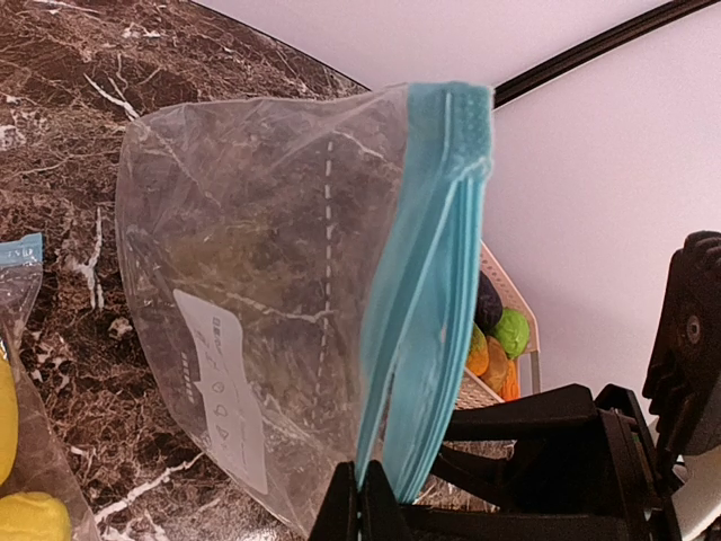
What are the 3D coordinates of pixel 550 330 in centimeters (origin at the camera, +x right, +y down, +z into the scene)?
(37.7, 11.1, 66.0)

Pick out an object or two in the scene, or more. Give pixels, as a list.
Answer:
- white panel (221, 388)
- zip-top bag (260, 224)

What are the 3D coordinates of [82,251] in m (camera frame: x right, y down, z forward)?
(-0.171, -0.013, 0.206)

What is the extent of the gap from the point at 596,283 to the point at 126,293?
70.6 centimetres

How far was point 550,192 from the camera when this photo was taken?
0.672 meters

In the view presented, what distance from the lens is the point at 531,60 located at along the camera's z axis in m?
0.638

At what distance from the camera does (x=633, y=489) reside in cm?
8.4

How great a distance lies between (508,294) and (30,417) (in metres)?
0.581

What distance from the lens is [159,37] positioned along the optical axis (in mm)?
301

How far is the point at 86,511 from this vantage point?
6.03 inches

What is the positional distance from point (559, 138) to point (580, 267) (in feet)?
0.848

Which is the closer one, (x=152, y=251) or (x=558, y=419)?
(x=558, y=419)

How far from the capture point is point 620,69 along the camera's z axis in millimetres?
563

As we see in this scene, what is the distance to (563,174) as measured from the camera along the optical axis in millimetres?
654

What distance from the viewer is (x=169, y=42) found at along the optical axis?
1.015ft

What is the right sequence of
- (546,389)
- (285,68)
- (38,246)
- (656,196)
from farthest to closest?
(546,389)
(656,196)
(285,68)
(38,246)

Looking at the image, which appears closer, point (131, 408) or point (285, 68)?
point (131, 408)

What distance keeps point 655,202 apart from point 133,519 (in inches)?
31.96
